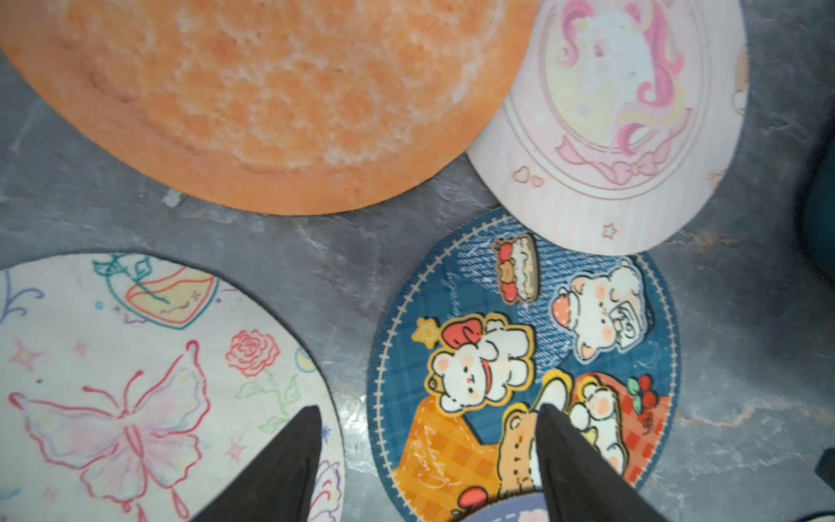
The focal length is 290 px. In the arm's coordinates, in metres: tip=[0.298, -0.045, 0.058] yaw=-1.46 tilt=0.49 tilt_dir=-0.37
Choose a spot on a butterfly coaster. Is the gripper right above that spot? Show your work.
Butterfly coaster: at (135, 384)
Spot straight below the gripper: (397, 366)
Offset right in the image ~ -0.109 m
Offset up in the image ~ 0.001 m
Image right, in the arm's axes = (cos(yaw), sin(yaw)) = (cos(-1.46), sin(-1.46)) = (0.111, -0.994)
Image up, in the arm's axes = (-sin(yaw), cos(yaw)) = (0.994, 0.111)
Move = offset right * image right + offset up * image up = -0.109 * (0.111, -0.994) + 0.001 * (0.994, 0.111) = (-0.011, 0.108) m
New position = tip + move = (0.298, -0.045) + (-0.011, 0.108) = (0.287, 0.063) m
Length of the move = sqrt((-0.011)**2 + 0.108**2) = 0.109 m
Lined up (within 0.02 m)? 0.109 >= 0.02, so no
